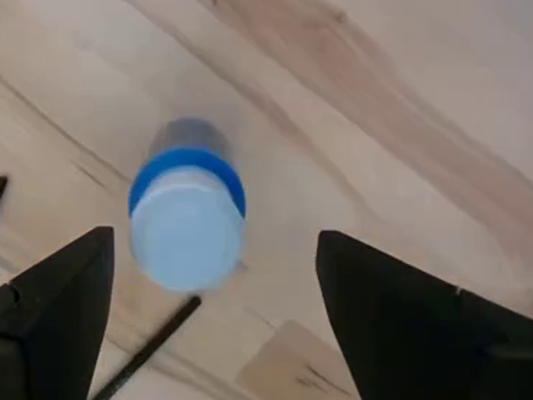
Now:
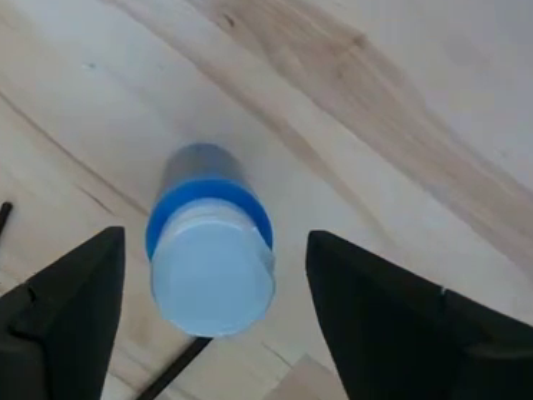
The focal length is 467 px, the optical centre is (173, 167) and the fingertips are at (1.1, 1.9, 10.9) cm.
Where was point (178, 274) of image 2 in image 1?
[155, 234]
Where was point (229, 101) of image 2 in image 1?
[214, 77]
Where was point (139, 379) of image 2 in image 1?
[132, 342]
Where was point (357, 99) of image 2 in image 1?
[337, 74]
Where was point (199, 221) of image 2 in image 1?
[176, 185]
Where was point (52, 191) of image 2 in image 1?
[45, 165]
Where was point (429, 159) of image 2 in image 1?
[408, 133]
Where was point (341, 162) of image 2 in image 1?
[323, 136]
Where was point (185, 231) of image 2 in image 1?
[162, 194]
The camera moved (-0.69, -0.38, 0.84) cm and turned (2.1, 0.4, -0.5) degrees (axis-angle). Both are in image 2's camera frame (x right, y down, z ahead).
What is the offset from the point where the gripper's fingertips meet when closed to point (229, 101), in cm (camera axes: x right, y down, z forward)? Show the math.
In image 1: (214, 77)
Lens distortion: small
Corrected for the turn = (214, 77) rotated by (-2.1, -0.4, 0.5) degrees = (211, 95)
Disparity in x = 211 - 229 = -18 px
Pixels from centre = 211 - 173 = 38 px
Depth = (focal length * move right - pixels from centre * move ahead) / disparity = (467 * (-0.69) - 38 * 0.84) / (-18) = (-322.23 - 31.92) / (-18) = -354.15 / (-18) = 19.7 cm
Right of the camera = (x - centre x) * depth / focal length = (229 - 173) * 19.7 / 467 = 2.4 cm
Down from the camera = (y - centre y) * depth / focal length = (101 - 167) * 19.7 / 467 = -2.8 cm
From the fingertips = (right, down, depth) - fingertips = (2.4, -2.8, 19.7) - (1.1, 1.9, 10.9) = (1.3, -4.7, 8.8) cm
Between the fingers? no
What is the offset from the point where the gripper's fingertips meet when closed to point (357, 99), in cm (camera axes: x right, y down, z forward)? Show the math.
In image 1: (337, 74)
Lens distortion: small
Corrected for the turn = (337, 74) rotated by (-2.1, -0.4, 0.5) degrees = (333, 93)
Disparity in x = 333 - 357 = -24 px
Pixels from centre = 333 - 173 = 160 px
Depth = (focal length * move right - pixels from centre * move ahead) / disparity = (467 * (-0.69) - 160 * 0.84) / (-24) = (-322.23 - 134.4) / (-24) = -456.63 / (-24) = 19.0 cm
Right of the camera = (x - centre x) * depth / focal length = (357 - 173) * 19.0 / 467 = 7.5 cm
Down from the camera = (y - centre y) * depth / focal length = (99 - 167) * 19.0 / 467 = -2.8 cm
From the fingertips = (right, down, depth) - fingertips = (7.5, -2.8, 19.0) - (1.1, 1.9, 10.9) = (6.4, -4.7, 8.1) cm
Between the fingers? no
